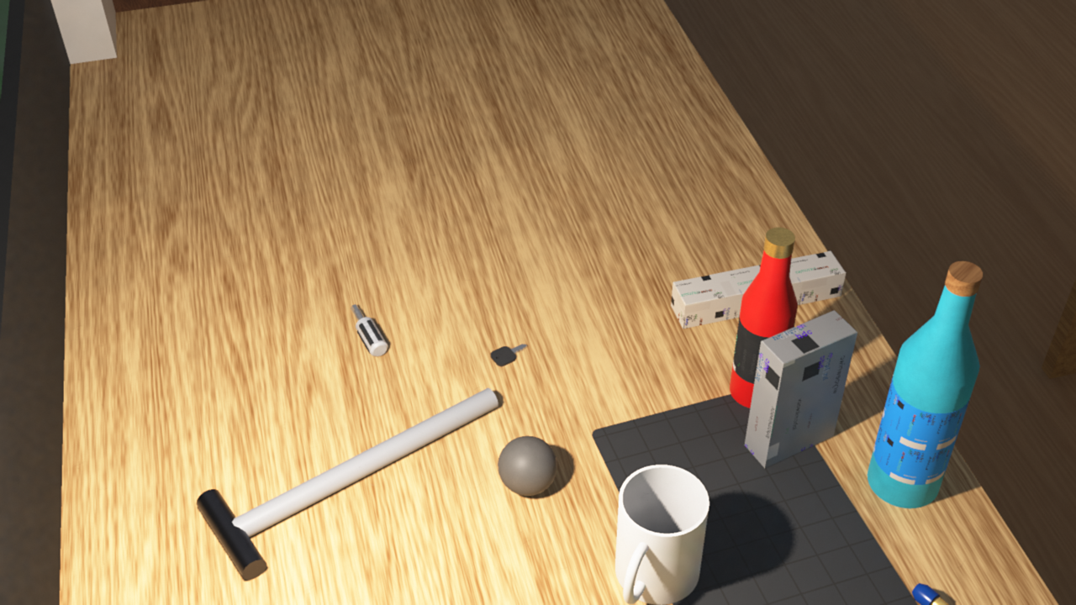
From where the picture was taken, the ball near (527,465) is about 1.3 m away.
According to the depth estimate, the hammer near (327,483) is 1.3 m from the camera.
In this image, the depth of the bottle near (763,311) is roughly 1.3 m.
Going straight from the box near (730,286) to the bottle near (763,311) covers 0.2 m.
